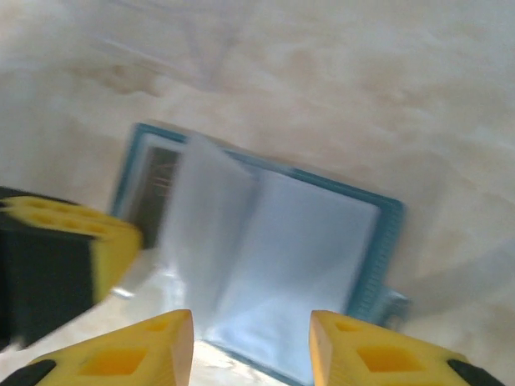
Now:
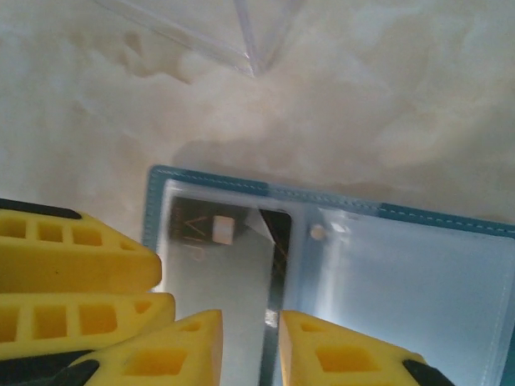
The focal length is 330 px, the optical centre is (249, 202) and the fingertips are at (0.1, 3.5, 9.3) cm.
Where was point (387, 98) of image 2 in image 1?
[292, 99]
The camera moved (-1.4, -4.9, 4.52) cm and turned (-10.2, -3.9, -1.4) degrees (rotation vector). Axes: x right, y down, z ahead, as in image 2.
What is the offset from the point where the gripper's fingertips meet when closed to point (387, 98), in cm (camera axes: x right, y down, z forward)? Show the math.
In image 1: (292, 99)
Lens distortion: small
Corrected for the turn = (292, 99) rotated by (10.2, 3.9, 1.4) degrees = (323, 30)
Parallax in y = 30 - 98 = -68 px
Pixels from centre = 30 - 202 = -172 px
Depth = (focal length * move down - pixels from centre * move ahead) / parallax = (330 * (-4.9) - (-172) * 4.52) / (-68) = (-1617 - (-777.44)) / (-68) = -839.56 / (-68) = 12.3 cm
Right of the camera = (x - centre x) * depth / focal length = (387 - 249) * 12.3 / 330 = 5.1 cm
Down from the camera = (y - centre y) * depth / focal length = (98 - 202) * 12.3 / 330 = -3.9 cm
Offset = (right, down, depth) - fingertips = (5.1, -3.9, 12.3) - (0.1, 3.5, 9.3) = (5.0, -7.4, 3.0) cm
Between the fingers? no
